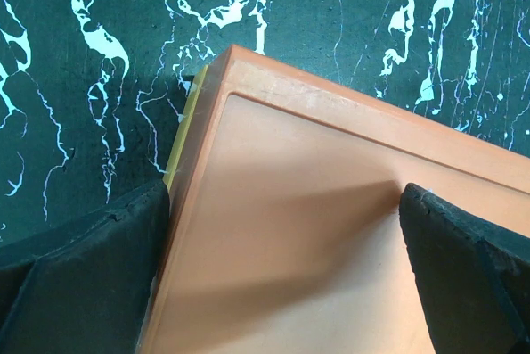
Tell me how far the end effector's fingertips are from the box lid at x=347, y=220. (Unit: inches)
1.1
